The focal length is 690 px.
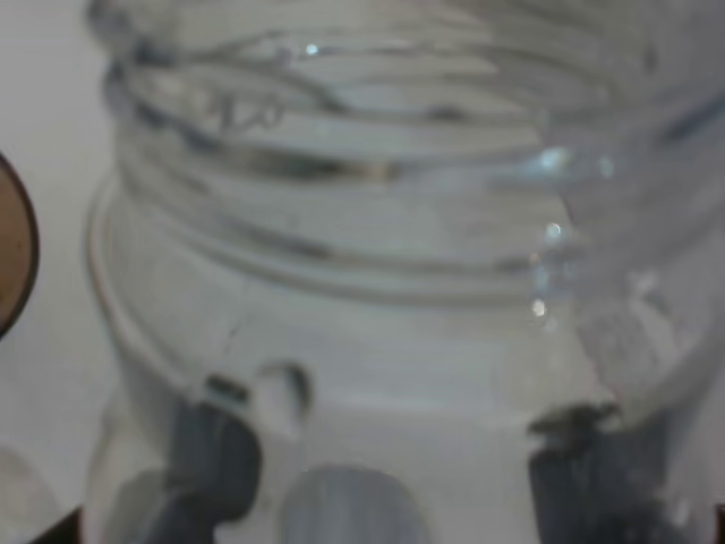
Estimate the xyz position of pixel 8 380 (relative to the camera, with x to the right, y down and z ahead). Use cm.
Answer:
(-13.1, 3.9, 25.5)

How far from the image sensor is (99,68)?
290 mm

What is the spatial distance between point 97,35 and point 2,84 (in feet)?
0.141

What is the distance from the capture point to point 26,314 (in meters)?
0.261

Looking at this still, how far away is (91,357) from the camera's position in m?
0.270

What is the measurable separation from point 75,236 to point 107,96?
0.202ft

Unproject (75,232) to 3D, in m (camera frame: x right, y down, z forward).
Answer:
(-0.113, -0.016, 0.271)

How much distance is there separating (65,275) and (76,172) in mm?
43

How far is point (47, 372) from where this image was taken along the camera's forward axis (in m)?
0.263

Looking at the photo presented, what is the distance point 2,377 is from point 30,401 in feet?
0.042

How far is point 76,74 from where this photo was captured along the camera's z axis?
0.944 feet

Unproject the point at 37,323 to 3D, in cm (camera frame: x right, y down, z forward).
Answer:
(-12.4, 1.9, 26.4)

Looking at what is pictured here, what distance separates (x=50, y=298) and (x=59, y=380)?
3.1cm

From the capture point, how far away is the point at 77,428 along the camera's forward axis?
264 millimetres

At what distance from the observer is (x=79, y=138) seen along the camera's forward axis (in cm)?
28.3

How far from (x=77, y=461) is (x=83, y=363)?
1.45 inches

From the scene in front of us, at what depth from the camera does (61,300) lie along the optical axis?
0.267m

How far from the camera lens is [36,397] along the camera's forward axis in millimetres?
259
